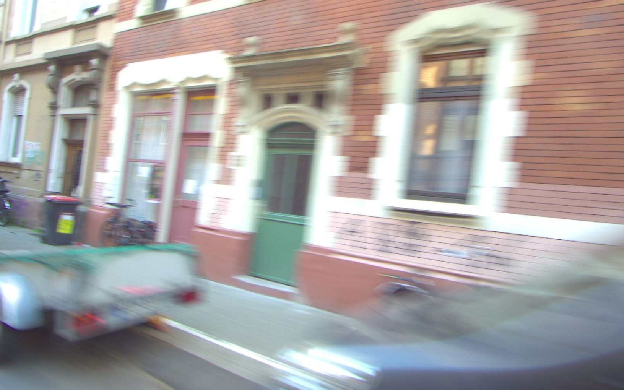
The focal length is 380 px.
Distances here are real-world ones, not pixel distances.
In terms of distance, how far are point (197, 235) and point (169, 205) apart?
4.28 ft

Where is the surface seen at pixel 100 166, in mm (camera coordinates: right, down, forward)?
(-5196, -651, 8792)

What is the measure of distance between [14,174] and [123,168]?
4.71 metres

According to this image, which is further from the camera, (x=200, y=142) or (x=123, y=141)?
(x=123, y=141)

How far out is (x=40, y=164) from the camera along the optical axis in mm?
10130

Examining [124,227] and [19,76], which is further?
[19,76]

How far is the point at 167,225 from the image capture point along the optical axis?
25.5 feet

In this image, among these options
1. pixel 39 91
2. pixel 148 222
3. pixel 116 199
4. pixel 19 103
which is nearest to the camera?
pixel 148 222

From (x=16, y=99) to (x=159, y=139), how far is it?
262 inches

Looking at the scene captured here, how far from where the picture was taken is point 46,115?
1023 cm

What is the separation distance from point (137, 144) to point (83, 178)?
5.12 ft

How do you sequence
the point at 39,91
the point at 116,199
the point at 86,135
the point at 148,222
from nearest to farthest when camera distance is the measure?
the point at 148,222
the point at 116,199
the point at 86,135
the point at 39,91

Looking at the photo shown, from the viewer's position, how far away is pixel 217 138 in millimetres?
7080

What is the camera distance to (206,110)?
25.6 ft

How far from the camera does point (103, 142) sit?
29.0ft

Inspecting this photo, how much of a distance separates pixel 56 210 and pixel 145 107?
3.21 m

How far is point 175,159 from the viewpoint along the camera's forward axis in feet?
25.8

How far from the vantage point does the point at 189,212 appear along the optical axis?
303 inches

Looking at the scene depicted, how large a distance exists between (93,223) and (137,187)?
1292mm

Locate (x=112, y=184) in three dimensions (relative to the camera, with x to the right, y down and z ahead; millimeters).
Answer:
(-4756, -233, 8517)

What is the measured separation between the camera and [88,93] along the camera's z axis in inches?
388

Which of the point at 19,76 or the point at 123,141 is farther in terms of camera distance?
the point at 19,76

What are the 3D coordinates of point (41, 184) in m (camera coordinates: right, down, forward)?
(-7.59, -0.28, 10.01)
